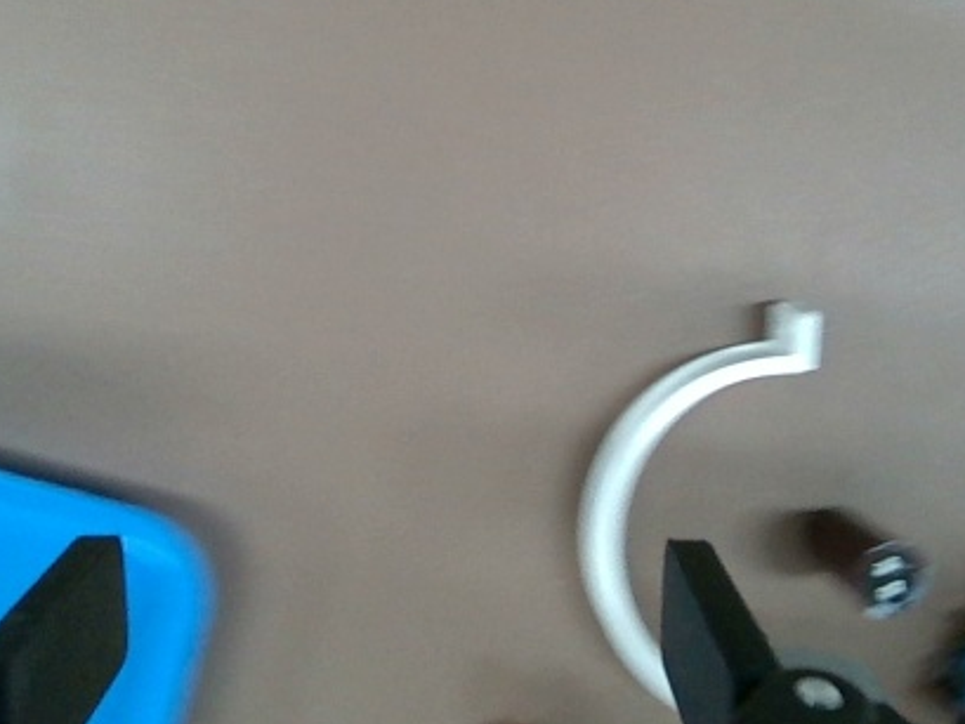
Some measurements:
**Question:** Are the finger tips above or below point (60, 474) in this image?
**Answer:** below

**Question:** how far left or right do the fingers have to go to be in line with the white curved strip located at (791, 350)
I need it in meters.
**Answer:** right by 0.152

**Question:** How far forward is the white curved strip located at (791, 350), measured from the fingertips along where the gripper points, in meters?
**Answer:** 0.217

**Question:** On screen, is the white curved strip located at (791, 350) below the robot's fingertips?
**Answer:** no

